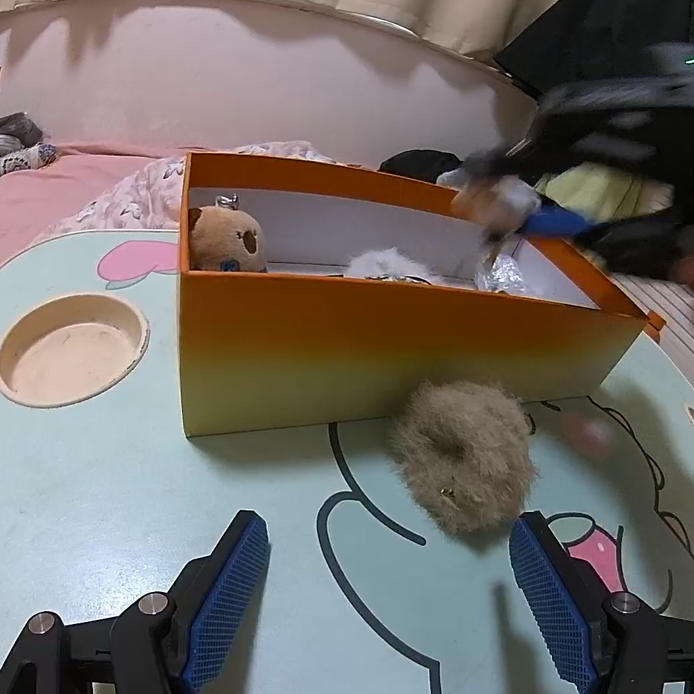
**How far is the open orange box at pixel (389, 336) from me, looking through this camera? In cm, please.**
14.1

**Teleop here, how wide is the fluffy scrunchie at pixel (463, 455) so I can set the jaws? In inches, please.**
2.1

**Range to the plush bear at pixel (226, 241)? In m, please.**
0.157

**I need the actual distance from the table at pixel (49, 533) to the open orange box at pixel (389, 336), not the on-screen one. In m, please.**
0.129

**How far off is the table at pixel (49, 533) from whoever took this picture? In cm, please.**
9.1

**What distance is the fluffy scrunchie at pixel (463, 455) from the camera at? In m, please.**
0.143

